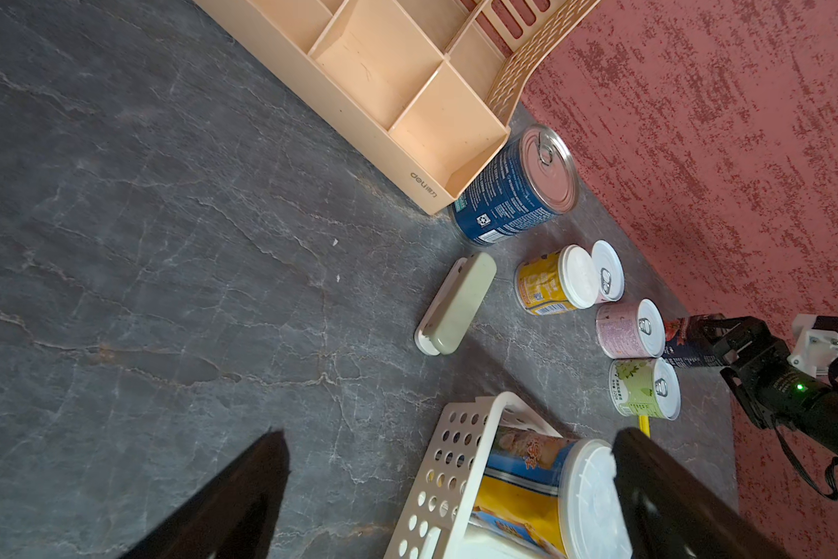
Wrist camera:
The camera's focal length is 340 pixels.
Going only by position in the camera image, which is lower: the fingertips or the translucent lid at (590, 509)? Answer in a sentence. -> In the camera image, the translucent lid at (590, 509) appears lower than the fingertips.
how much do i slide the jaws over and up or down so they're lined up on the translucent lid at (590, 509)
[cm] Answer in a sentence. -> The horizontal and vertical correction to target the translucent lid at (590, 509) is 7.8 centimetres to the right and 11.7 centimetres down.
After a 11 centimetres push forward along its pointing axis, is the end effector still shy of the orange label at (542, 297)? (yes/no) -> Yes.
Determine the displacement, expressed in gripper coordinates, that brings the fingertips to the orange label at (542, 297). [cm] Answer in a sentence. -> The fingertips will meet the orange label at (542, 297) after a gripper-frame move of 10.6 centimetres to the right, 12.9 centimetres down and 26.3 centimetres forward.
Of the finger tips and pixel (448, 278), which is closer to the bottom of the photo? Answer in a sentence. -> The finger tips are closer to the bottom edge than pixel (448, 278).
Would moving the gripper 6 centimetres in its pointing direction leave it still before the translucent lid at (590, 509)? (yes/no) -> No.
